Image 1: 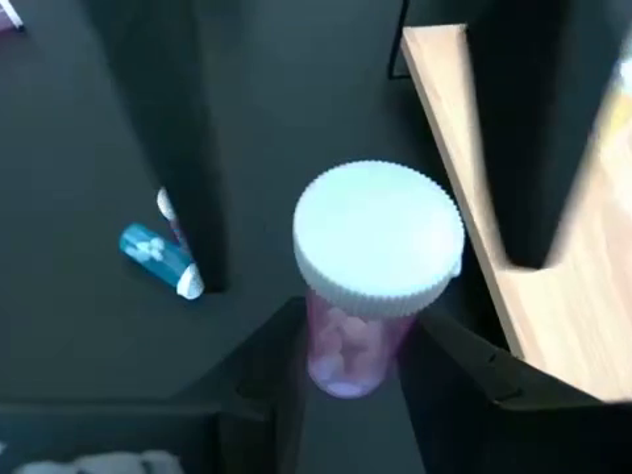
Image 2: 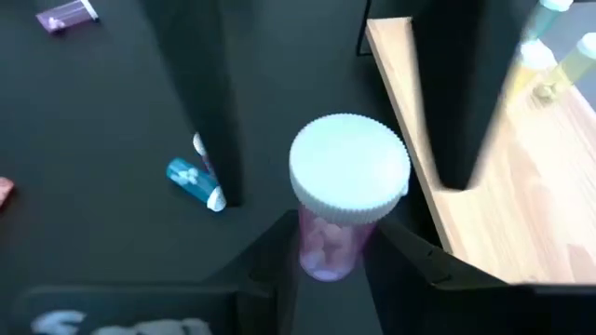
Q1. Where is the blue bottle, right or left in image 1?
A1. left

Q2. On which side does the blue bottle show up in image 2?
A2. left

